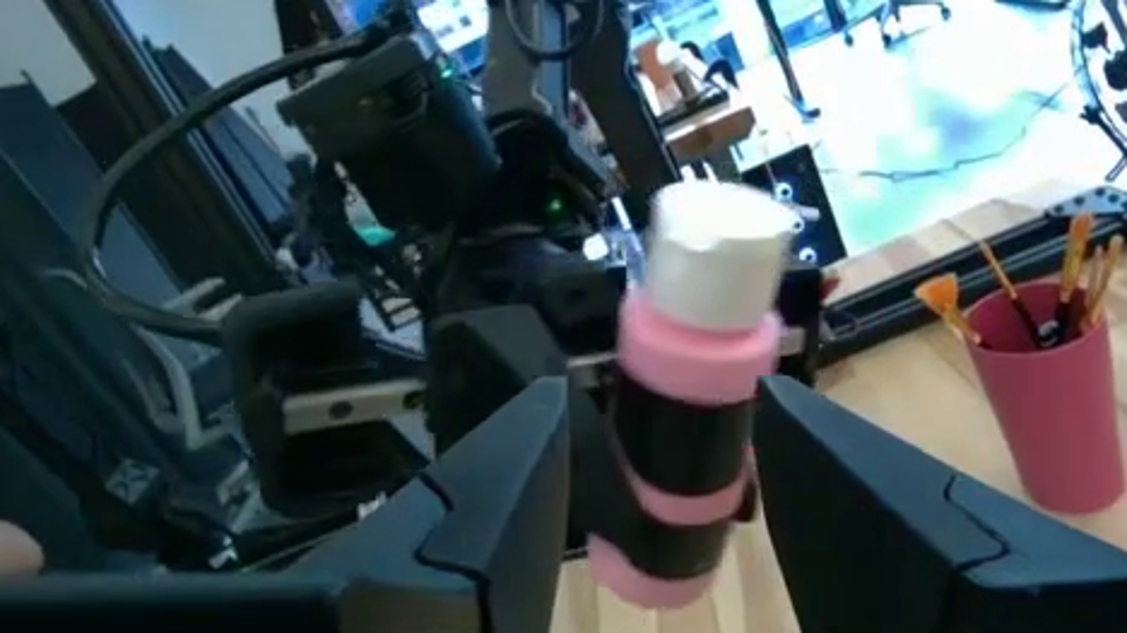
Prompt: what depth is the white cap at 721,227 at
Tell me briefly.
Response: The depth of the white cap at 721,227 is 14.8 centimetres.

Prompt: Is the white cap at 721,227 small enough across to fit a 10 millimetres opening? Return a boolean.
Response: False

